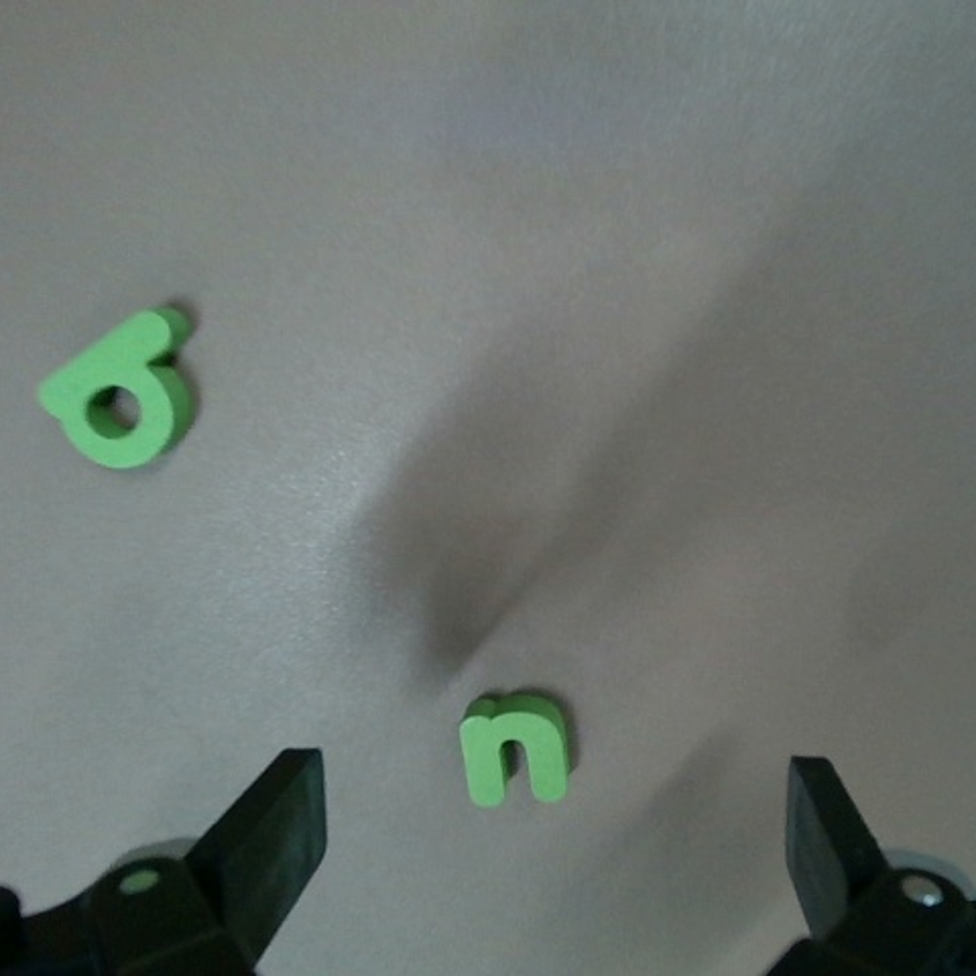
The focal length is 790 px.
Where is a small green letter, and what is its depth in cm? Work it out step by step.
Position in the image: (127, 360)
Edges: (98, 340), (173, 444)
Apparent size = √((173 - 98)² + (444 - 340)²) = 128 px
Real size ≈ 2.5 cm
Depth = focal length · real size / apparent size = 790 · 2.5 / 128 = 15.4 cm
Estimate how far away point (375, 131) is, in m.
0.154
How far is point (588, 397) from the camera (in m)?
0.168
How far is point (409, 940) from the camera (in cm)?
20.4
